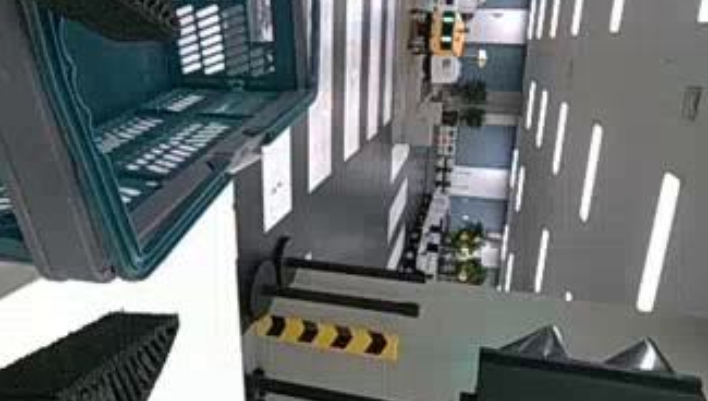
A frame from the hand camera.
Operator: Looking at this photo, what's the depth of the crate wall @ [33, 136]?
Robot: Roughly 0.19 m
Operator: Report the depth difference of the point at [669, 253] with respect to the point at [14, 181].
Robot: Roughly 3.47 m
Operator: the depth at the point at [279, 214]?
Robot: Roughly 2.85 m
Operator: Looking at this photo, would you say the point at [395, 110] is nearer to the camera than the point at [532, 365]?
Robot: No
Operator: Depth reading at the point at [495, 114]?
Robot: Roughly 12.99 m
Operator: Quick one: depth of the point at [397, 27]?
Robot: Roughly 5.99 m
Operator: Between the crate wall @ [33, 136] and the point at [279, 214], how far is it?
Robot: Roughly 2.69 m
